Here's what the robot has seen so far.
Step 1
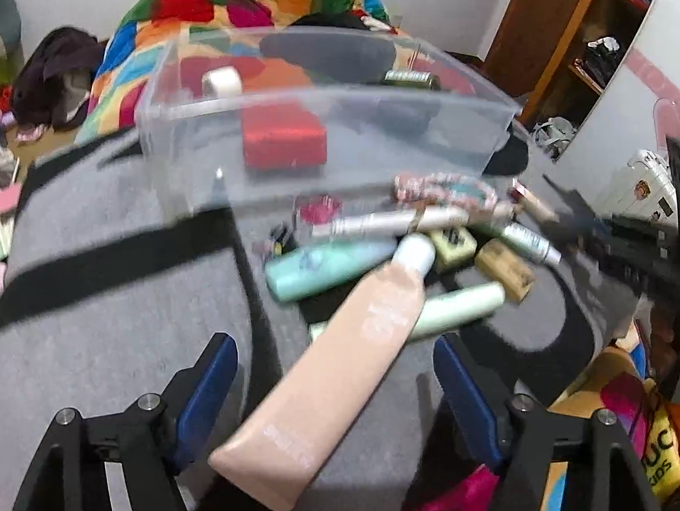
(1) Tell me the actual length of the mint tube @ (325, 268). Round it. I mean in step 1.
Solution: 3 inches
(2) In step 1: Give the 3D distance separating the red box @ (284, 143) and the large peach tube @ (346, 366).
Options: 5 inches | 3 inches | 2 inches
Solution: 5 inches
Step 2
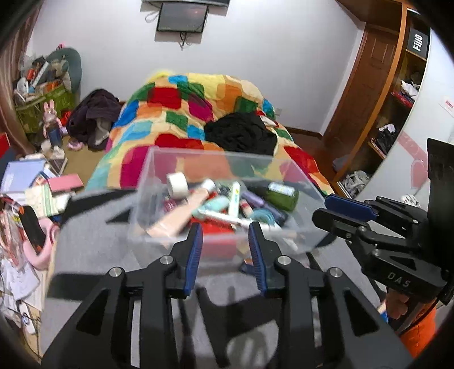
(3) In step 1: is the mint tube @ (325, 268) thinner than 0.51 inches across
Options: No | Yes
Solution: No
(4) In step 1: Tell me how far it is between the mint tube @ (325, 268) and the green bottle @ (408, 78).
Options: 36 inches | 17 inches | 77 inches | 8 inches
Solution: 8 inches
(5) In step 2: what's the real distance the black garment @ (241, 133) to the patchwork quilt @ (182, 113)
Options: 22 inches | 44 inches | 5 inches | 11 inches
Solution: 11 inches
